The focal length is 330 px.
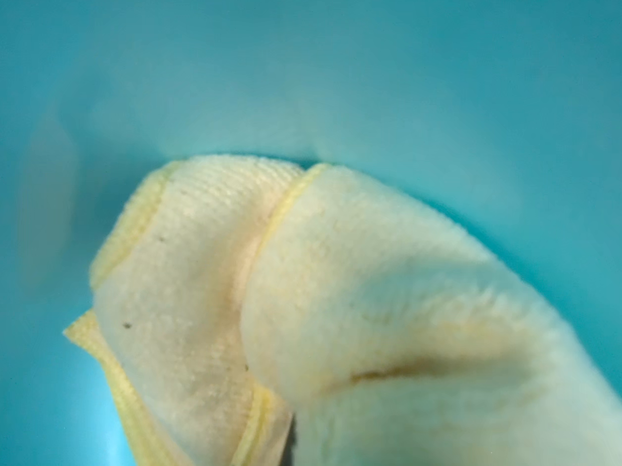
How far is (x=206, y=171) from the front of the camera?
0.08 meters

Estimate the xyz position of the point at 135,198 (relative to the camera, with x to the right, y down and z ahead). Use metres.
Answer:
(-0.040, -0.008, 0.077)

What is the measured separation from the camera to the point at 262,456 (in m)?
0.09

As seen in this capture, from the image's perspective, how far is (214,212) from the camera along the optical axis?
79mm

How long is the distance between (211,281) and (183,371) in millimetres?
23

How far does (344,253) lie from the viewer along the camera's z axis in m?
0.08

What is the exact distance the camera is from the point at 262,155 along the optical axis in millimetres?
82

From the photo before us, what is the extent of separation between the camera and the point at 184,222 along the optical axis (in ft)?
0.26

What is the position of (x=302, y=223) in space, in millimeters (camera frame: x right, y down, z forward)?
(-2, -2, 78)

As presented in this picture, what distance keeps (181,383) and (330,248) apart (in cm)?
5.1

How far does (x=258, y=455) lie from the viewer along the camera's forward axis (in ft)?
0.29

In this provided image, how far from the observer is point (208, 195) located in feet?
0.26

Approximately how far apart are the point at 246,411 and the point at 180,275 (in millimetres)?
39

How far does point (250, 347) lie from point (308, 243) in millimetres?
31

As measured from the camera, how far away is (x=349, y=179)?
3.07 inches

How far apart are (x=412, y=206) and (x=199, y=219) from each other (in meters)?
0.05

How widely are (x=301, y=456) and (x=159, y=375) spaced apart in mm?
39

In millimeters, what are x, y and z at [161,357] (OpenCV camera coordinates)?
(-37, 29, 85)
